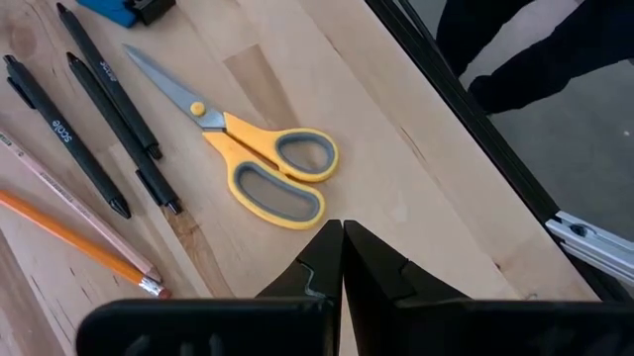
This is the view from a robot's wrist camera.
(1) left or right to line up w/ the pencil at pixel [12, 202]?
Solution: left
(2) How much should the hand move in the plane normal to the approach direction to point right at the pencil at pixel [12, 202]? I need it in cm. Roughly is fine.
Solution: It's 21 cm left and 3 cm down.
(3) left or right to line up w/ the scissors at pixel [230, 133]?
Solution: left
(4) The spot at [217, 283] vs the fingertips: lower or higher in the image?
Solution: In the image, the spot at [217, 283] appears lower than the fingertips.
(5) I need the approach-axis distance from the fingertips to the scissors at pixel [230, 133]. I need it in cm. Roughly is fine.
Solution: About 13 cm.
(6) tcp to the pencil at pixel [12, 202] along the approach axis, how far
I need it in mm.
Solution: 91 mm in the pointing direction.
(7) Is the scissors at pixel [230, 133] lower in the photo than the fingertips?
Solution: No.
